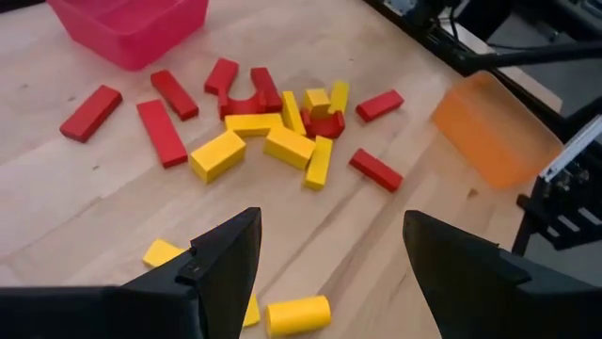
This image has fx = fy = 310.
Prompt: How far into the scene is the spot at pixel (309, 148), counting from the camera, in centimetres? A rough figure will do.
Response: about 39 centimetres

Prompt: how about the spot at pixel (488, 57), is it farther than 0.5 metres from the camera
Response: yes

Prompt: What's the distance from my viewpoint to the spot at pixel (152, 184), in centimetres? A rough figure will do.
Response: about 34 centimetres

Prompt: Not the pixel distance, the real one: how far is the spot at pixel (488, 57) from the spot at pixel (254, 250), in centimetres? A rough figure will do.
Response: about 68 centimetres

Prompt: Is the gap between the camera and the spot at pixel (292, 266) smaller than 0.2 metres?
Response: no

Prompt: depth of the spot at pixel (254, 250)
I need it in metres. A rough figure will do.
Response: about 0.10 metres

